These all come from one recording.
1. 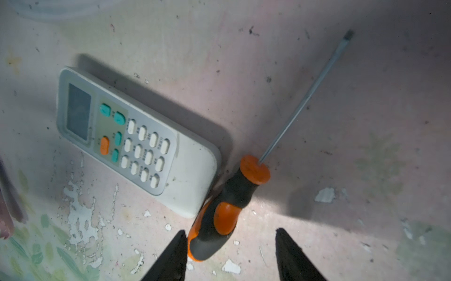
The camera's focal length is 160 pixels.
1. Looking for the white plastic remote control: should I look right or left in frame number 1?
left
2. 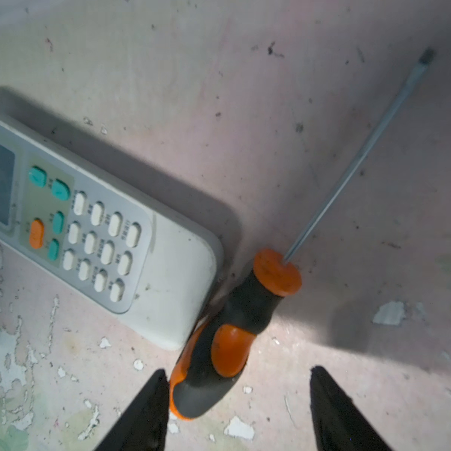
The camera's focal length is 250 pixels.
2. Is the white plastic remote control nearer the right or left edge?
left
